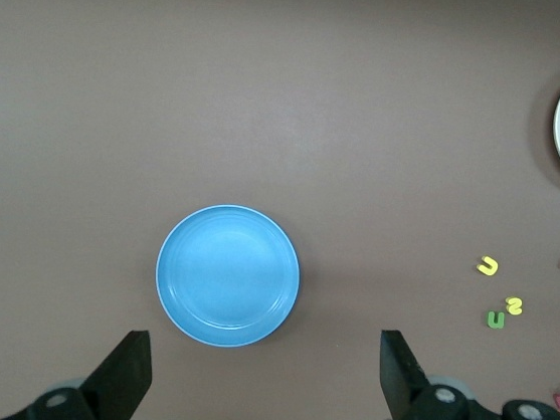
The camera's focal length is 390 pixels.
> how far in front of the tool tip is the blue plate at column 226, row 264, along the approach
38.7 cm
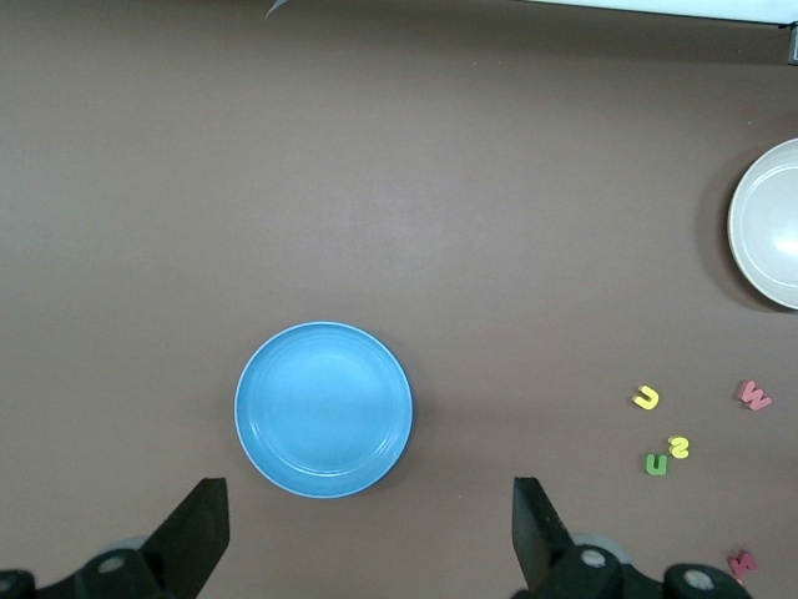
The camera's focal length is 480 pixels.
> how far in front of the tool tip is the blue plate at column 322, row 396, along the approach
38.7 cm
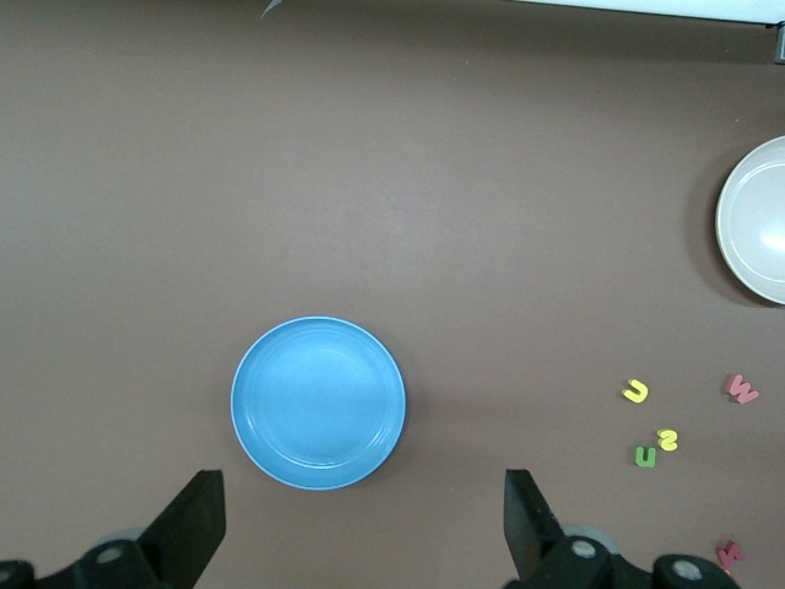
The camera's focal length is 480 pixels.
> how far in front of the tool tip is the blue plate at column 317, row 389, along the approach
38.7 cm
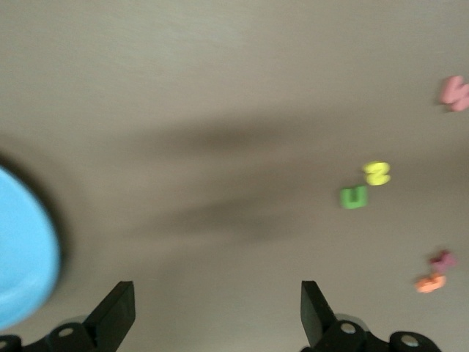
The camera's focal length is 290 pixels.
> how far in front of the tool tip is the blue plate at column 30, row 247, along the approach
10.8 cm
